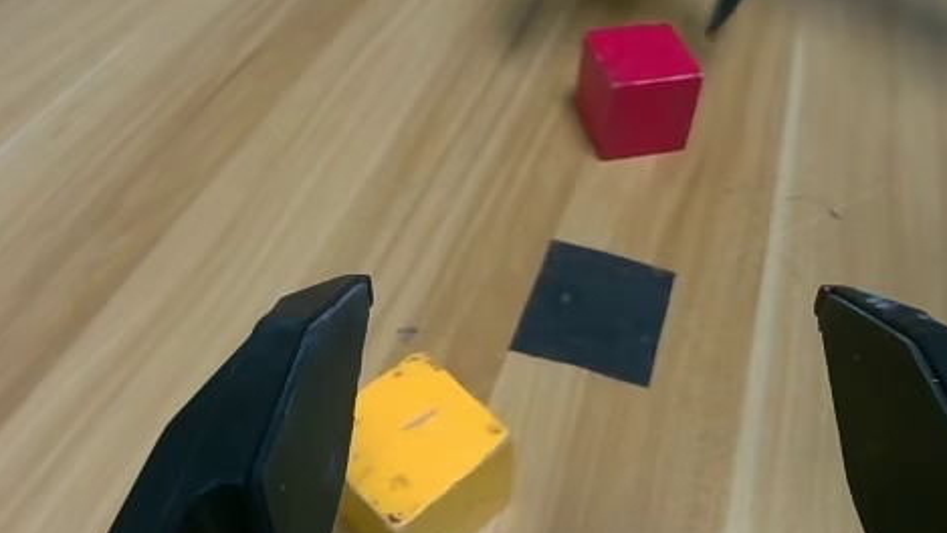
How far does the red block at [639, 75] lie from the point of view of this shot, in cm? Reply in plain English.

The red block at [639, 75] has a depth from the camera of 31.2 cm.

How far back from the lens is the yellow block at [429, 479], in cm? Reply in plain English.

Relative to the camera, the yellow block at [429, 479] sits at a depth of 19.6 cm.

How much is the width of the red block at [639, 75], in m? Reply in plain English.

The red block at [639, 75] measures 0.053 m across.

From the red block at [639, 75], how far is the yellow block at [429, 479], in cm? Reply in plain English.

A string stretched from the red block at [639, 75] to the yellow block at [429, 479] would measure 18.5 cm.

